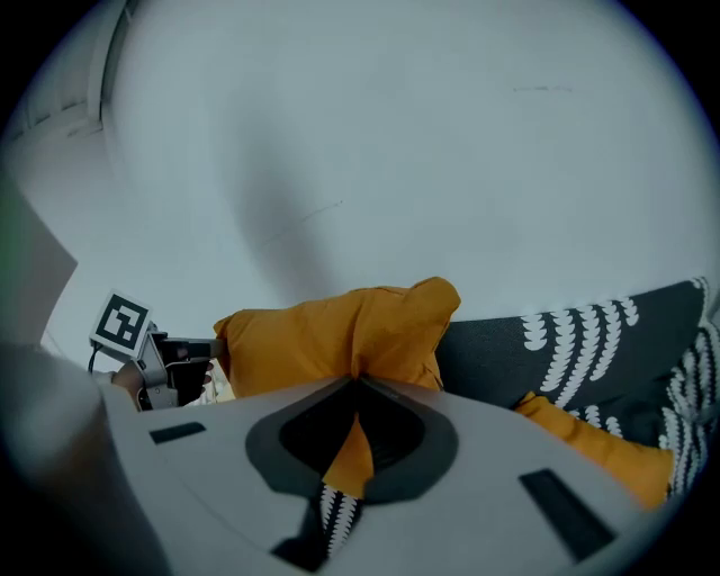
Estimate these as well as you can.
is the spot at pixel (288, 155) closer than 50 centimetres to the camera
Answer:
yes
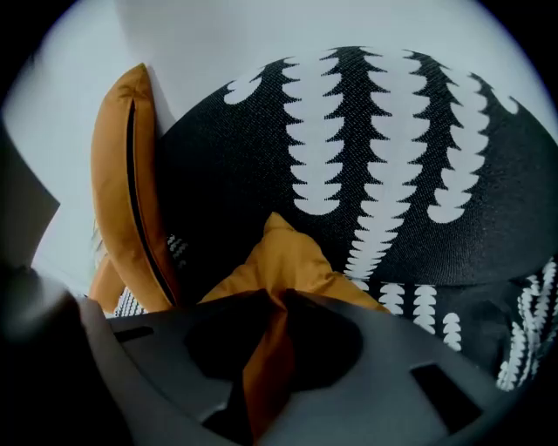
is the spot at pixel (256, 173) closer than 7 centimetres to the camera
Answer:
no
